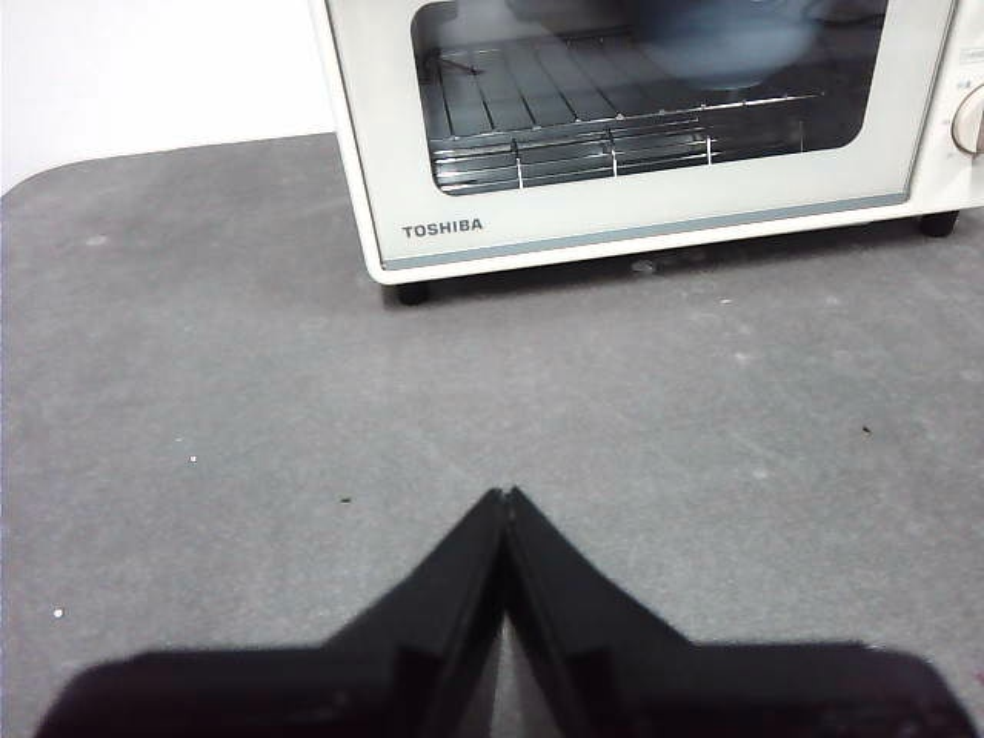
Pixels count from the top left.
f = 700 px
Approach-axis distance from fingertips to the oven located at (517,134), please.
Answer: Approximately 10.1 inches.
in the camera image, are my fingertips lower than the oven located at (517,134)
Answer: Yes.
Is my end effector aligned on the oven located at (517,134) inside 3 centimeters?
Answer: No
